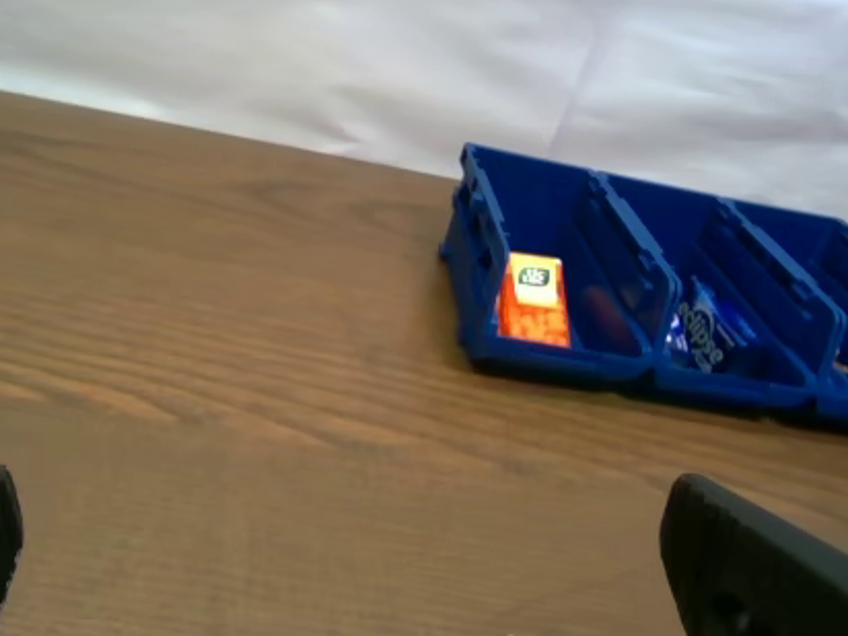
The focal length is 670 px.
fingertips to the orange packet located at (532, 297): 31.7 cm.
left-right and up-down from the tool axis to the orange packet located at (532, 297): 10.2 cm to the right; 11.6 cm down.
